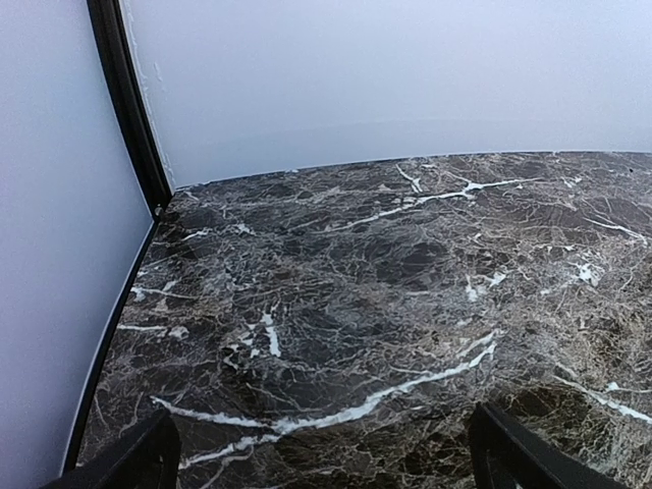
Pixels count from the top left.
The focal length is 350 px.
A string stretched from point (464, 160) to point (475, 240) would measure 172 mm.
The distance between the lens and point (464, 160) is 415 mm.
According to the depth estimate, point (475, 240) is 289 mm from the camera.
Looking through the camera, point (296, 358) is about 217 mm away.
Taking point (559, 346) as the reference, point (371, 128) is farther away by 245 mm.
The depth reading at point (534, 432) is 153 mm.
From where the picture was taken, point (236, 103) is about 405 mm away.
